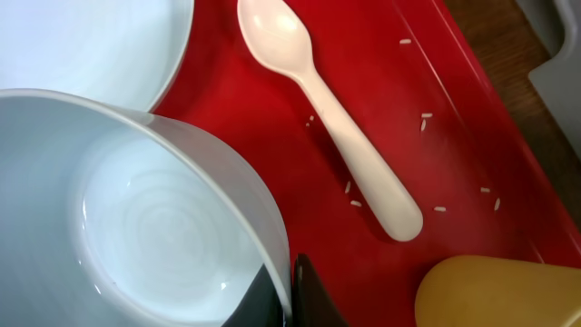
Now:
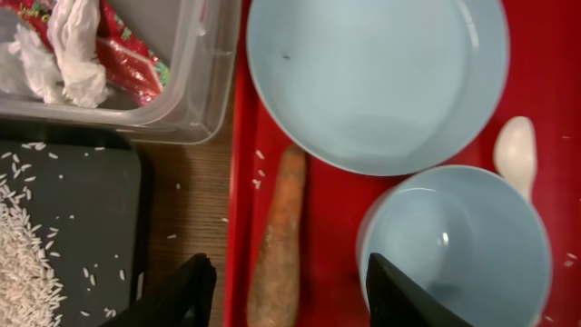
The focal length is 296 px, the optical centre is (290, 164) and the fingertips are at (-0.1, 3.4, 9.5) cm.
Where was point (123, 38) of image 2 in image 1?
out of view
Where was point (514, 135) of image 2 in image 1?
[247, 0]
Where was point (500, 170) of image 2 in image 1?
[254, 53]
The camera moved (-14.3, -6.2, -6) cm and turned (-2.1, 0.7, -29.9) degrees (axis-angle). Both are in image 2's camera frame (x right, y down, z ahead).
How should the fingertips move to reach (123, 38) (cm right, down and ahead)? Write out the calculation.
Match in image 1: out of view, so can't triangulate
Estimated depth ≈ 18.8 cm
Right of the camera ≈ -10.8 cm
Down from the camera ≈ -8.1 cm
Offset = (right, down, depth) − fingertips = (-10.8, -8.1, 18.8) − (-0.1, 3.4, 9.5) = (-10.7, -11.5, 9.3) cm
Between the fingers? no
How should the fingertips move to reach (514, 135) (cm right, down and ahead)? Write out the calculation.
Match in image 1: (247, 0)
Lens distortion: small
Without the rotation = (247, 0) rotated by (2.1, -0.7, 29.9) degrees = (335, -15)
Disparity in x = 335 − 514 = -179 px
Pixels from centre = 335 − 290 = 45 px
Depth = (focal length × move right − pixels from centre × move ahead) / disparity = (296 × (-14.3) − 45 × (-6)) / (-179) = (-4232.8 − (-270)) / (-179) = -3962.8 / (-179) = 22.1 cm
Right of the camera ≈ 17.0 cm
Down from the camera ≈ -2.2 cm
Offset = (right, down, depth) − fingertips = (17.0, -2.2, 22.1) − (-0.1, 3.4, 9.5) = (17.1, -5.6, 12.6) cm
Between the fingers? no
